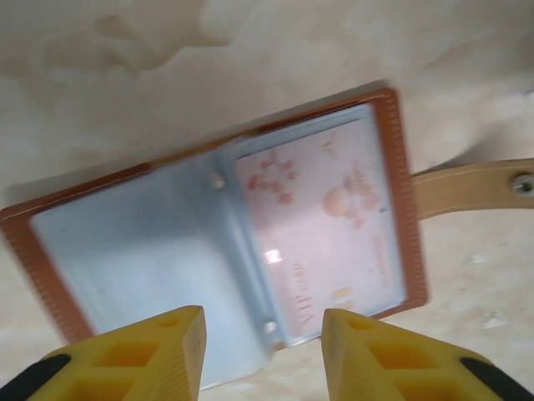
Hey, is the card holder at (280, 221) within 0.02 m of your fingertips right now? No.
